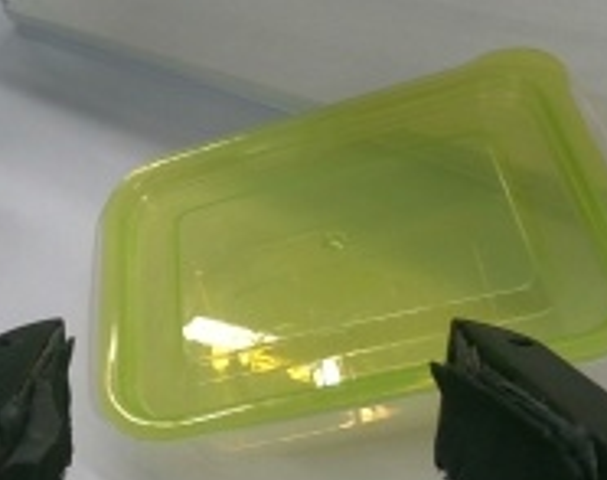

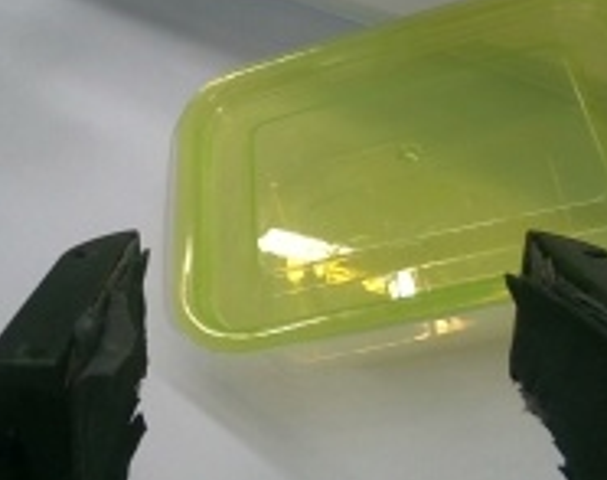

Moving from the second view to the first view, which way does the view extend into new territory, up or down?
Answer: up
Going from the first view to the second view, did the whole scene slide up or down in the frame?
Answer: up
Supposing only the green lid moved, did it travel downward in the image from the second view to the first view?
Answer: yes
